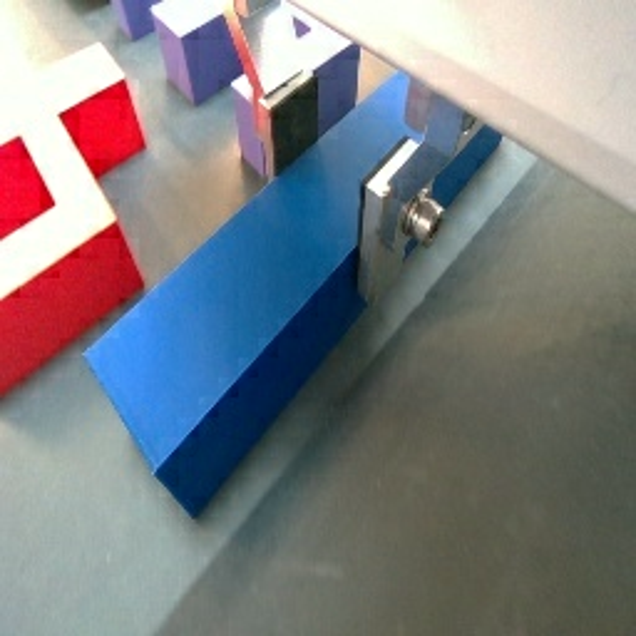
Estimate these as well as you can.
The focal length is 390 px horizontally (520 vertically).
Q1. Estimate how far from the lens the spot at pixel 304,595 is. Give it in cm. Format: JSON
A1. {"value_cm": 8.2}

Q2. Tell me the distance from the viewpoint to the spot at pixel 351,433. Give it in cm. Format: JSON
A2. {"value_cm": 11.4}

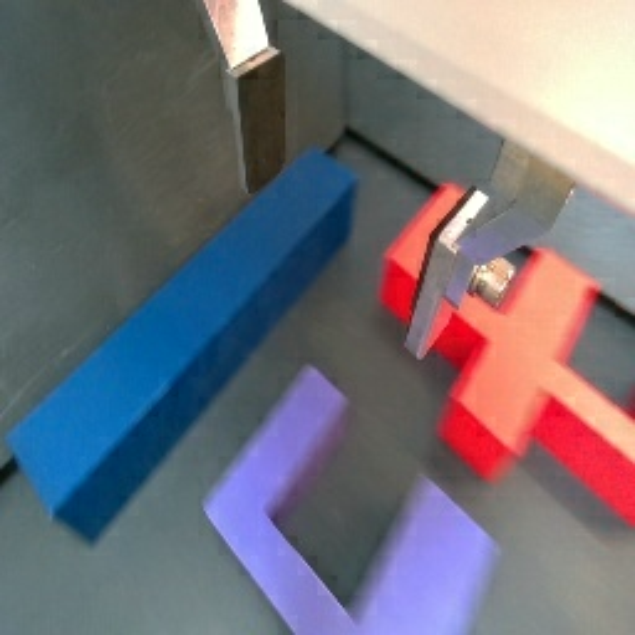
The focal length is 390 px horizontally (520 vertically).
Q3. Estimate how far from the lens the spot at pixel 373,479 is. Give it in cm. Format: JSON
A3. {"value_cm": 19.0}

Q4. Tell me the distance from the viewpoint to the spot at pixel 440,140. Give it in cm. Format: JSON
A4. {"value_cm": 27.9}

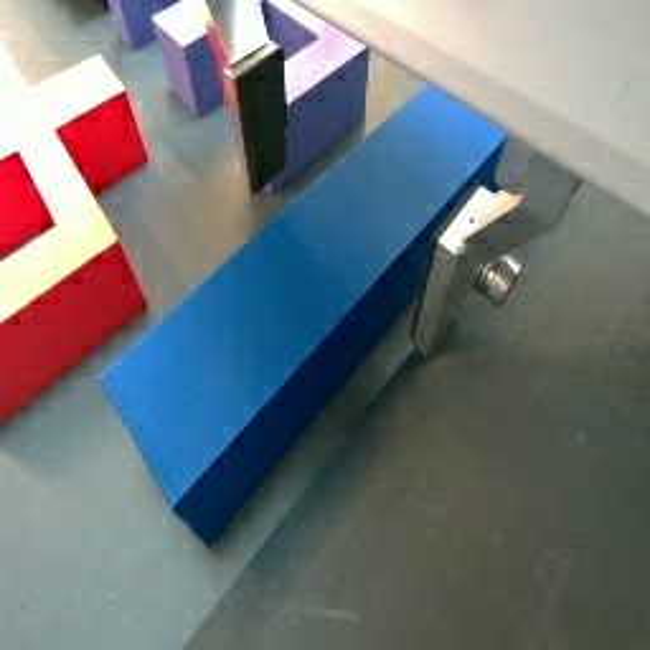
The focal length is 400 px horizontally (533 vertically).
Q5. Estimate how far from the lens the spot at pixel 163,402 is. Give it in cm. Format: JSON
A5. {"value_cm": 11.1}

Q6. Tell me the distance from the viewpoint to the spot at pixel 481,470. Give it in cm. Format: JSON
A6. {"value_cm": 8.5}

